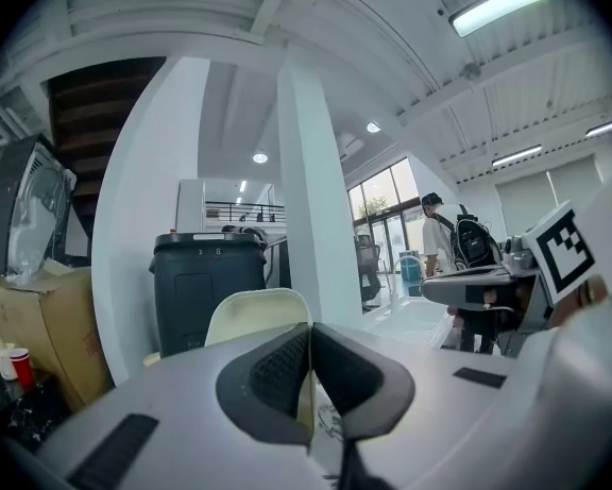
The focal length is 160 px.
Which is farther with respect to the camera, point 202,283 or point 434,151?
point 434,151

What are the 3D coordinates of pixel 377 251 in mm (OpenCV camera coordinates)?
(959, 87, 2036)

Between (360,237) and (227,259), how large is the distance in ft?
5.275

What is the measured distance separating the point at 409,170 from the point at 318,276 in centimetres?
583.0

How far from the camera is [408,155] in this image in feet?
14.260

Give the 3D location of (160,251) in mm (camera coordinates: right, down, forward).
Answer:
(-633, 30, 563)

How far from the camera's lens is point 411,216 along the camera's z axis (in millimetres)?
4685

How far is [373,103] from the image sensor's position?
50.87 inches

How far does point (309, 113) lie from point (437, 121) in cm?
228.2

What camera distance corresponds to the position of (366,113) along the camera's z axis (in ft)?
4.518

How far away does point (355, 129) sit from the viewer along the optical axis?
4002mm

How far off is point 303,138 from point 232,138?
15.184 ft

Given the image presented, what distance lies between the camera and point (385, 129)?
5.239ft

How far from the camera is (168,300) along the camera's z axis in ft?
1.778

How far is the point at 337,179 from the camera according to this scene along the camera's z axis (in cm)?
68.1

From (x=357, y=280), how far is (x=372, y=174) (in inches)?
242.91

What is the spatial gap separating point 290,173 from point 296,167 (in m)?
0.069

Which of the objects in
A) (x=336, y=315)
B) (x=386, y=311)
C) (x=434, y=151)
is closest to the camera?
(x=336, y=315)

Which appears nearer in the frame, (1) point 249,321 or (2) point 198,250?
(1) point 249,321

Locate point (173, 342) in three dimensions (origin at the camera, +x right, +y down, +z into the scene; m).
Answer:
(-0.567, 0.421, 0.512)

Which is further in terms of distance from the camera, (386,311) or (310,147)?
(386,311)

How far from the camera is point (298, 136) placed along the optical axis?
0.633m

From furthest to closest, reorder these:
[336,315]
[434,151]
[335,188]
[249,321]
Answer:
[434,151] > [335,188] > [336,315] > [249,321]
